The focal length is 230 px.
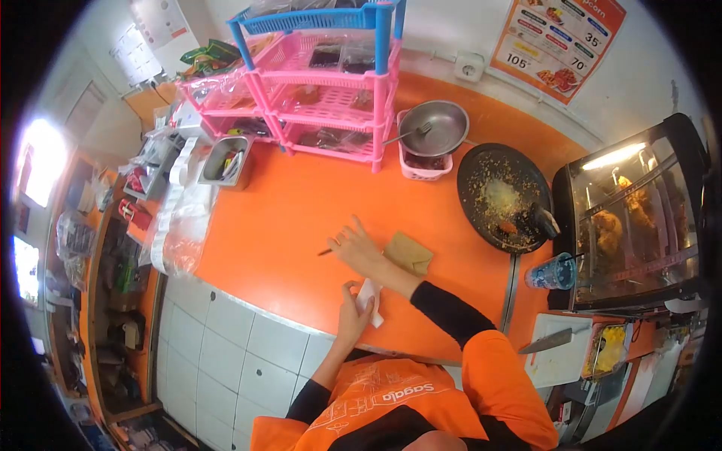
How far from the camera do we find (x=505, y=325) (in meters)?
0.519

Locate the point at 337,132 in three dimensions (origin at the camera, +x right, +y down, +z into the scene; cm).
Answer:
(-8.6, -28.4, 65.0)

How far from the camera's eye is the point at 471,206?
0.583 metres

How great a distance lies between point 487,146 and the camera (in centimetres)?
64.0

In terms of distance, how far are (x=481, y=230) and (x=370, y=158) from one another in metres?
0.350

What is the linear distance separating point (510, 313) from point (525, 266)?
156 mm

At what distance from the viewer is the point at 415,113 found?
60.2 cm

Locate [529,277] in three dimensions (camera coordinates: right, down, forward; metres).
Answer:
(0.476, 0.148, 0.538)

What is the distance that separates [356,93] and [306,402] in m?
0.734

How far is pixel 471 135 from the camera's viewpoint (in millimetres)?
713

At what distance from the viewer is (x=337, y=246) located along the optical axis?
470mm

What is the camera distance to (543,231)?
538 millimetres

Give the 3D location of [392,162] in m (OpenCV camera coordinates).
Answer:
(0.078, -0.190, 0.656)

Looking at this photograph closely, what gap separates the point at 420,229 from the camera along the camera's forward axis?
619 mm

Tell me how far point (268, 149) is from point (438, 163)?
0.542 meters

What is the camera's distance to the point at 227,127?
0.672m
